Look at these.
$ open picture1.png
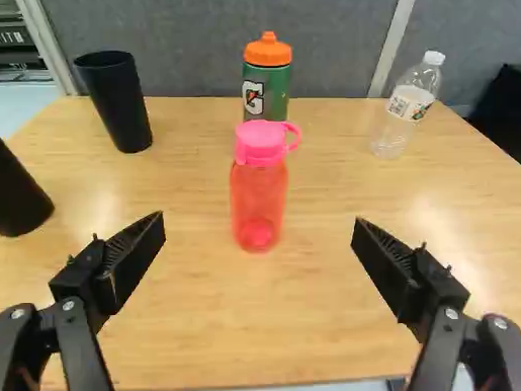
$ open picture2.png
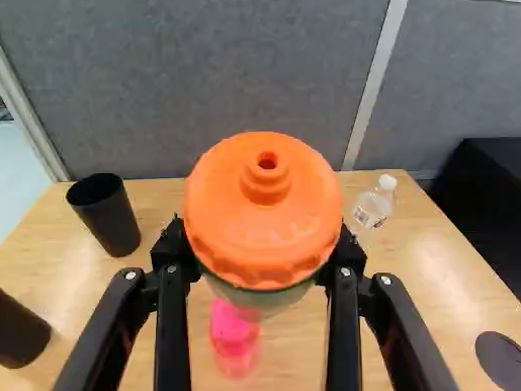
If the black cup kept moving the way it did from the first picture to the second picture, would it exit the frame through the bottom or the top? the bottom
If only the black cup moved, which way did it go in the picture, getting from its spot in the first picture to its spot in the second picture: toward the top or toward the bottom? toward the bottom
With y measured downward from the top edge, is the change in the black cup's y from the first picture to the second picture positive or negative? positive
